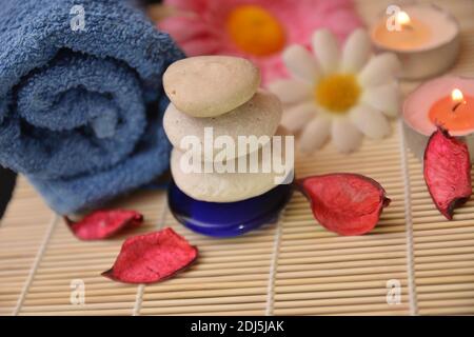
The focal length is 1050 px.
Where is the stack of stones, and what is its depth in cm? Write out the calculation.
Pixel: (220, 114)
Edges: (211, 56), (226, 201)
Size in the image = sqrt((226 - 211)**2 + (201 - 56)**2) = 146 px
Real size ~ 5.2 cm
Distance = focal length * real size / size in the image = 1050 * 5.2 / 146 = 37.4 cm
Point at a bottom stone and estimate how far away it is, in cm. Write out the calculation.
Pixel: (228, 212)
Edges: (173, 214), (282, 209)
Size in the image = sqrt((282 - 173)**2 + (214 - 209)**2) = 109 px
Real size ~ 4.1 cm
Distance = focal length * real size / size in the image = 1050 * 4.1 / 109 = 39.5 cm
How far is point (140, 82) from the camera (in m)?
0.407
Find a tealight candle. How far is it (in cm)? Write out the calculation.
Pixel: (419, 39)
Edges: (371, 30), (458, 48)
Size in the image = sqrt((458 - 371)**2 + (48 - 30)**2) = 89 px
Real size ~ 3.8 cm
Distance = focal length * real size / size in the image = 1050 * 3.8 / 89 = 44.8 cm
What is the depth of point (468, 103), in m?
0.401
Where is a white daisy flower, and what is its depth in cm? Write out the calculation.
Pixel: (338, 92)
Edges: (282, 101), (395, 81)
Size in the image = sqrt((395 - 282)**2 + (101 - 81)**2) = 115 px
Real size ~ 4.8 cm
Distance = focal length * real size / size in the image = 1050 * 4.8 / 115 = 43.8 cm
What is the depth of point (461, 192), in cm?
38.2
